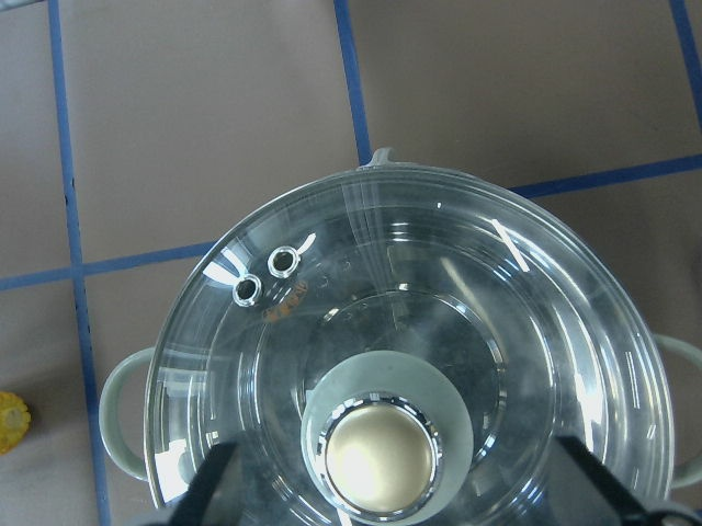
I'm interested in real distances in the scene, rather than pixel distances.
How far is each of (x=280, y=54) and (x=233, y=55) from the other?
0.127ft

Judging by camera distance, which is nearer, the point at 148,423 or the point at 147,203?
the point at 148,423

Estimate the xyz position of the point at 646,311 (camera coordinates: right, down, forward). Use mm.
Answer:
(198, 36, 346)

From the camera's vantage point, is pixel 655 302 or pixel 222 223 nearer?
pixel 655 302

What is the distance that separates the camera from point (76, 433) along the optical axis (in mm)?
397

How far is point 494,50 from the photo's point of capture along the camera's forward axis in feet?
1.23

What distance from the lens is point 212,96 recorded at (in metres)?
0.40

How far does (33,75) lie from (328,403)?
0.41 meters

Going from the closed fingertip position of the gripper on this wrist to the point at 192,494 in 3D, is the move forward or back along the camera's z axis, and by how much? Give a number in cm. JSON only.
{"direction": "back", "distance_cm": 4.4}

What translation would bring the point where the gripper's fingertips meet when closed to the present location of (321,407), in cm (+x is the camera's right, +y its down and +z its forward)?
(-2.5, -0.2, 3.8)

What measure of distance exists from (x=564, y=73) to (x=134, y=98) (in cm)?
33.4

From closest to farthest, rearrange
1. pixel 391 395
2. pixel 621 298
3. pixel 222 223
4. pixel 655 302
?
pixel 391 395 → pixel 621 298 → pixel 655 302 → pixel 222 223

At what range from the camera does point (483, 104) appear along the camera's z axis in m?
0.37

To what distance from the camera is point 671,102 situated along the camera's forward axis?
0.35 metres

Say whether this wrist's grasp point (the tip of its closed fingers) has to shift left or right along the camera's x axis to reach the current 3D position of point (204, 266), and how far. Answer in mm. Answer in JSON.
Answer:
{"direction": "left", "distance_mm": 86}

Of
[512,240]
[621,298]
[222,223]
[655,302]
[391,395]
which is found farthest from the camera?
[222,223]

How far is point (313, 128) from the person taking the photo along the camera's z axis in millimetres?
389

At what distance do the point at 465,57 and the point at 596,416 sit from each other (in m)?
0.27

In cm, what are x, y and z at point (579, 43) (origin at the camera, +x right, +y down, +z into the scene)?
(16.1, -15.7, 36.6)

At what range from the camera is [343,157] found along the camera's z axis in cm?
38.4

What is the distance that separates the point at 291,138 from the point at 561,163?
0.656 feet

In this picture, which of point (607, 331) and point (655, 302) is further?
point (655, 302)

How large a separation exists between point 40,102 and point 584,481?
18.85 inches

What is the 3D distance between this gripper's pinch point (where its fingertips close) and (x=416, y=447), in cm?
1.8

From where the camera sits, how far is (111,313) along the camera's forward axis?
0.40 meters

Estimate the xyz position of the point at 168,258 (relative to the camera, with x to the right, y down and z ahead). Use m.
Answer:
(-0.148, -0.001, 0.397)

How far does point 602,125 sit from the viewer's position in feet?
1.18
